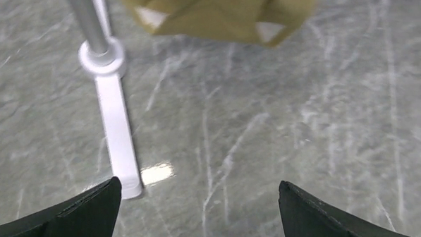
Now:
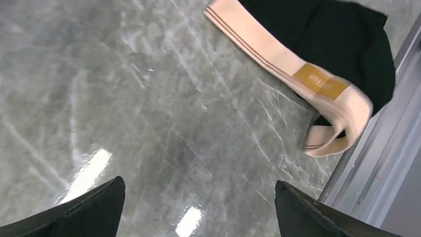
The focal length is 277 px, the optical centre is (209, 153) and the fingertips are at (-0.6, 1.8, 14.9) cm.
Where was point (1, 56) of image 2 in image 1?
[228, 77]
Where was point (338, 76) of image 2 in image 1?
out of view
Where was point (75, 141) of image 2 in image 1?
[233, 151]
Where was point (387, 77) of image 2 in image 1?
out of view
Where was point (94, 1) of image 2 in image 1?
[300, 79]
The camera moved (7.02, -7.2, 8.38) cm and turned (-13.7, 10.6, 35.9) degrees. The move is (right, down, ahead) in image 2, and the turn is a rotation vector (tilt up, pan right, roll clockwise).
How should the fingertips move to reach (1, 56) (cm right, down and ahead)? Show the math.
Match in image 1: (228, 77)
Lens distortion: small
With the camera's turn undone = (228, 77) rotated by (13.7, -10.6, -35.9) degrees = (103, 22)
Disparity in x = 103 − 1 = 102 px
Pixels from centre = 103 − 209 = -106 px
Depth = (focal length × move right − pixels from centre × move ahead) ÷ disparity = (277 × 7.02 − (-106) × 8.38) ÷ 102 = (1944.54 − (-888.28)) ÷ 102 = 2832.82 ÷ 102 = 27.8 cm
Right of the camera ≈ -21.3 cm
Down from the camera ≈ -9.8 cm
From the fingertips = (right, down, depth) − fingertips = (-21.3, -9.8, 27.8) − (-0.6, 1.8, 14.9) = (-20.7, -11.6, 12.9) cm
Would the fingertips close on that exact spot? no
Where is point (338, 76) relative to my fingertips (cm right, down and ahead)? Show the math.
Match in image 1: out of view, so can't triangulate
Estimated depth ≈ 28.5 cm
Right of the camera = (x − centre x) × depth ÷ focal length = (338 − 209) × 28.5 ÷ 277 = 13.3 cm
Down from the camera = (y − centre y) × depth ÷ focal length = (76 − 153) × 28.5 ÷ 277 = -7.9 cm
From the fingertips = (right, down, depth) − fingertips = (13.3, -7.9, 28.5) − (-0.6, 1.8, 14.9) = (13.9, -9.7, 13.6) cm
Would the fingertips close on that exact spot? no
